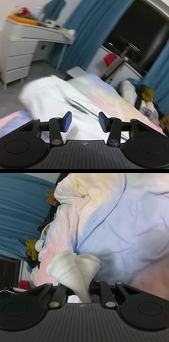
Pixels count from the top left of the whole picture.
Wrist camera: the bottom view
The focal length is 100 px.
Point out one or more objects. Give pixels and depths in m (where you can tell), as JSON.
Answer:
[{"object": "wrinkled bedcover", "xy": [126, 225], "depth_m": 0.157}, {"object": "garment", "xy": [73, 266]}, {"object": "paper bag", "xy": [52, 197]}]

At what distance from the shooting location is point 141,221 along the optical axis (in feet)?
0.429

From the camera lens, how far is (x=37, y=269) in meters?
1.127

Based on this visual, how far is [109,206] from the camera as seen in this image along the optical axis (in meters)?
0.205

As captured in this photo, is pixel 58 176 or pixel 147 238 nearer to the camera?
pixel 147 238

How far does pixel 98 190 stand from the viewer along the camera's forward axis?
240 millimetres

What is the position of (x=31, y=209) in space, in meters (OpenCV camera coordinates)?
(-0.863, -0.782, 1.264)

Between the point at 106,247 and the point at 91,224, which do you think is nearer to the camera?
the point at 106,247

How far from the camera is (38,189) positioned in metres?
1.234

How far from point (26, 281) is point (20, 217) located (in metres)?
1.089

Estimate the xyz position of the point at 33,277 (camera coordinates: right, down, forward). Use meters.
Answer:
(-0.707, 0.287, 1.196)

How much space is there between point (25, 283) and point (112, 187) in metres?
1.743

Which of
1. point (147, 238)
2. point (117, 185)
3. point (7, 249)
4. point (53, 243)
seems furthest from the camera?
point (7, 249)

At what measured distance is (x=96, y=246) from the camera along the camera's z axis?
0.213 meters

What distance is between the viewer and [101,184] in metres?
0.217

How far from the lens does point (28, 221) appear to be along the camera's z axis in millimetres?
1295

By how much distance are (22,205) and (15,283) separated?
4.592ft

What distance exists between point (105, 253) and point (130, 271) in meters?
0.065
